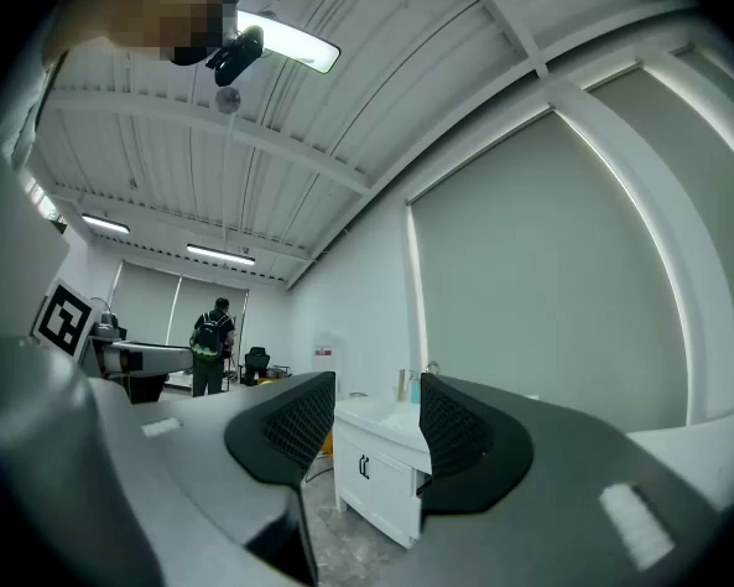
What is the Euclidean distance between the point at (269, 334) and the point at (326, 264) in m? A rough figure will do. 2.7m
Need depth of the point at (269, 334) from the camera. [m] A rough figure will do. 4.3m
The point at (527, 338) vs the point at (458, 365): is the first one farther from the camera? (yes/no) no
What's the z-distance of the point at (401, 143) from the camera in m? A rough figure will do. 1.4m
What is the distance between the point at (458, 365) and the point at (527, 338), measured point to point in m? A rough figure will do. 0.5m
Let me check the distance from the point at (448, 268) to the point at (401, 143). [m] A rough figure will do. 1.3m
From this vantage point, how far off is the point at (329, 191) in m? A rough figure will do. 2.1m
